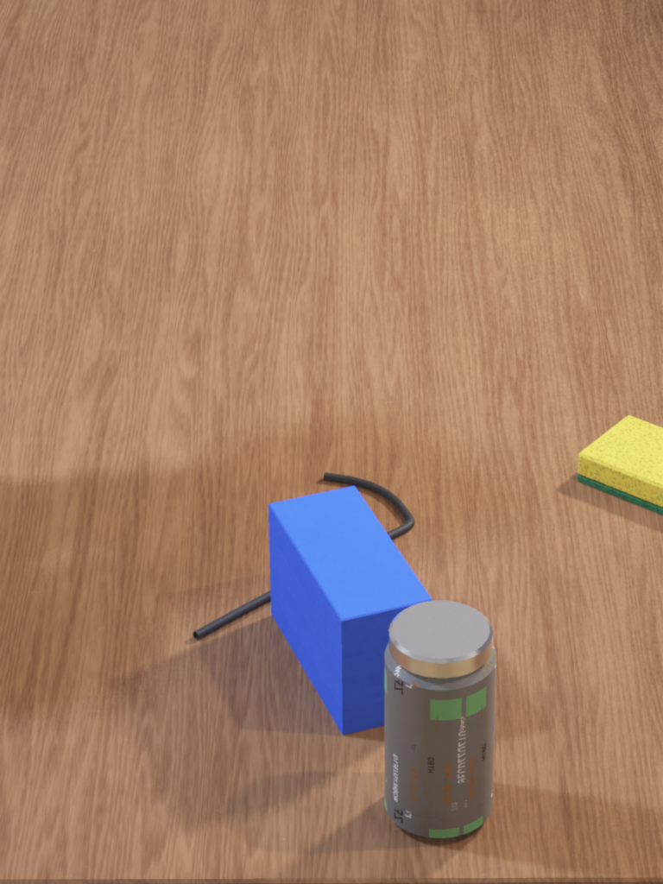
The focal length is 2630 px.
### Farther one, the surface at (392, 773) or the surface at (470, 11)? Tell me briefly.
Looks like the surface at (470, 11).

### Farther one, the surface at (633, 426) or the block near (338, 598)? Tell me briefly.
Looks like the surface at (633, 426).

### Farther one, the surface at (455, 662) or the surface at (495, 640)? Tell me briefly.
Looks like the surface at (495, 640).

